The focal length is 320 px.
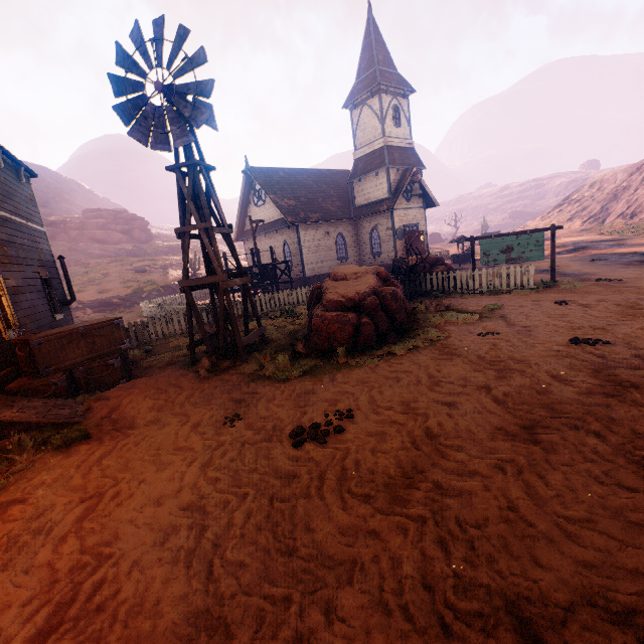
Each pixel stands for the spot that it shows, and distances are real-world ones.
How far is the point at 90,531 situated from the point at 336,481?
111 inches

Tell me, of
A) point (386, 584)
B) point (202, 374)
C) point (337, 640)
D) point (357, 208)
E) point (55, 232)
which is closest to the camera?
point (337, 640)

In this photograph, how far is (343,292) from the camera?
8.61m

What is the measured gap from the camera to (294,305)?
17125 mm

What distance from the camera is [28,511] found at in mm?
4066

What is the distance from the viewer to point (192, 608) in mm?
2617

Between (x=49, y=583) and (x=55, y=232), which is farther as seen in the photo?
(x=55, y=232)

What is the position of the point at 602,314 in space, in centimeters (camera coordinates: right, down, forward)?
(734, -20, 843)

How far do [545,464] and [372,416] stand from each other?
2.27 meters

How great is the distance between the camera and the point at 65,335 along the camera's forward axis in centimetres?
753

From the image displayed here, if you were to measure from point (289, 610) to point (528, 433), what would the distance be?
3.45 metres

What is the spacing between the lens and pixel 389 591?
8.20ft

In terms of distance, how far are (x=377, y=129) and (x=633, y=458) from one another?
25.8 metres

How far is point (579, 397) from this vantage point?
474 cm

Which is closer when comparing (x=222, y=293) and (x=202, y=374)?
(x=202, y=374)

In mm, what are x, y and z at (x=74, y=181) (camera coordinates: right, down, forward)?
(-59793, -33976, 77938)

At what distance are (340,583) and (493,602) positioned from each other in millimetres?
1138

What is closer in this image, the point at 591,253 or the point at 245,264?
the point at 591,253

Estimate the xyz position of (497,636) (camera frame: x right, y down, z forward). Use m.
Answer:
(1.16, 2.08, 2.13)

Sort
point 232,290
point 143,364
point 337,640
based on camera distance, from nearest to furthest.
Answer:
point 337,640
point 143,364
point 232,290

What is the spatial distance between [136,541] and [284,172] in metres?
28.9

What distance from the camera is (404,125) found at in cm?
2477

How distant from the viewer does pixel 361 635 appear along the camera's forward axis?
225cm
